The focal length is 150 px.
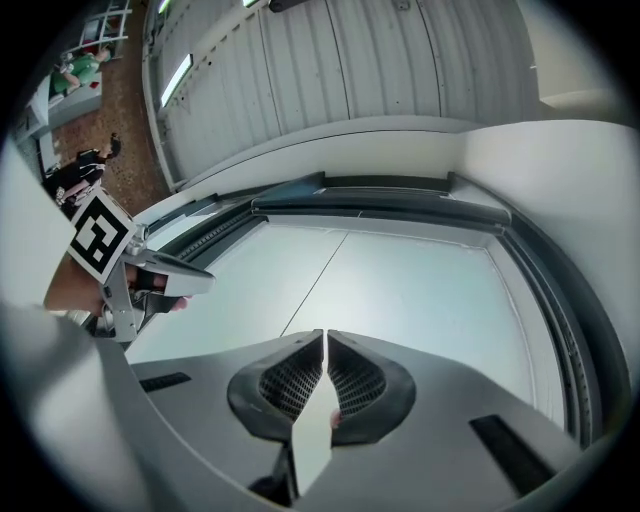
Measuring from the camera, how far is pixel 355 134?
82.5 centimetres

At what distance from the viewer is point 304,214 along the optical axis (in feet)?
1.461

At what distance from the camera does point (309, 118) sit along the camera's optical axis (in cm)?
106.6

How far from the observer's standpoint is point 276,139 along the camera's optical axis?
1.118 metres

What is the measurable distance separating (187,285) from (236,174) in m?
1.837

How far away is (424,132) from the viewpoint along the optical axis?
2.103 feet

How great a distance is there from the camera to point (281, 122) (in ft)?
3.834

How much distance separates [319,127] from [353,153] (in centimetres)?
36.0

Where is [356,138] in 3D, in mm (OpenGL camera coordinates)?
(221, 787, -839)

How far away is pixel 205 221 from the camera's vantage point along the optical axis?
16.83 inches

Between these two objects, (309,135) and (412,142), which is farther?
(309,135)

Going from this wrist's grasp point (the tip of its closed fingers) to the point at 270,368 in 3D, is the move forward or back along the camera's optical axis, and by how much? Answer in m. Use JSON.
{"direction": "back", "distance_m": 0.048}

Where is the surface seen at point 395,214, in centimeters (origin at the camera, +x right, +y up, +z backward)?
(17.3, 10.2, -33.3)

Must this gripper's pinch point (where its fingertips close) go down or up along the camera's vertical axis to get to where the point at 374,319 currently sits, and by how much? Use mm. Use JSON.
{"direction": "down", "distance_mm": 43}

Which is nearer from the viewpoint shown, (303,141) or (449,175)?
(449,175)

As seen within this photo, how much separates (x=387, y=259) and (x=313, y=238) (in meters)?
0.224

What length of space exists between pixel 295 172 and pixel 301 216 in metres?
0.905

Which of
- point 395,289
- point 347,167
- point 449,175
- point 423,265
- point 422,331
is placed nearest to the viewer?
point 422,331

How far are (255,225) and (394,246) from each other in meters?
0.493

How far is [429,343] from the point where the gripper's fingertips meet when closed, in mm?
178

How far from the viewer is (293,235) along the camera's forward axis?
48.7cm

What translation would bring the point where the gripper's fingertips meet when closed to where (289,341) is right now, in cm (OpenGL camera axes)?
(-1.5, -0.2, 1.6)

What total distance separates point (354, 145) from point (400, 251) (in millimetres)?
910

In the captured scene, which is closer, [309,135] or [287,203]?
[287,203]

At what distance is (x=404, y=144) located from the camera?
2.424 ft

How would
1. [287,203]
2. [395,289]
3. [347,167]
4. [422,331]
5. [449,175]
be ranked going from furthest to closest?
[347,167] → [449,175] → [287,203] → [395,289] → [422,331]

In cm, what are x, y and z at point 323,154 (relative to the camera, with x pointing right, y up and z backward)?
(0.3, 76.1, -99.5)
